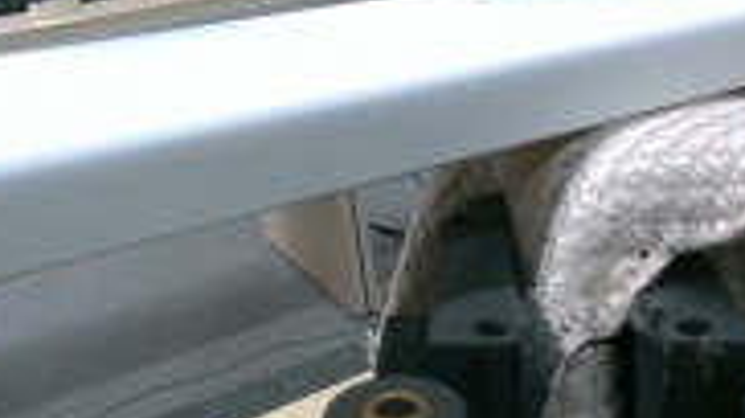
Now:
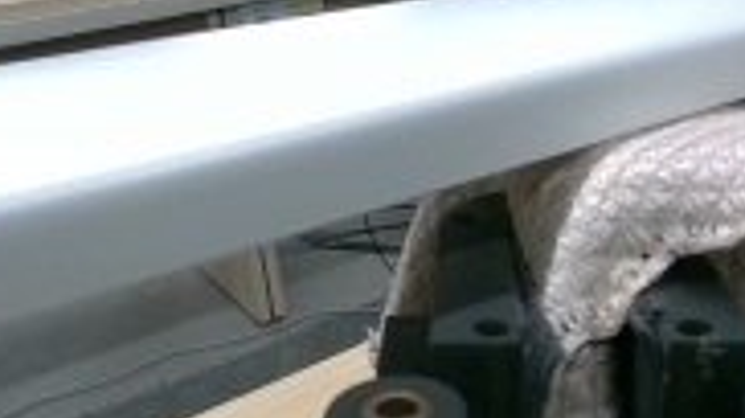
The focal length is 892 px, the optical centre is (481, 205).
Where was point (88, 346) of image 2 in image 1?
[194, 337]
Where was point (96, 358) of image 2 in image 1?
[202, 349]
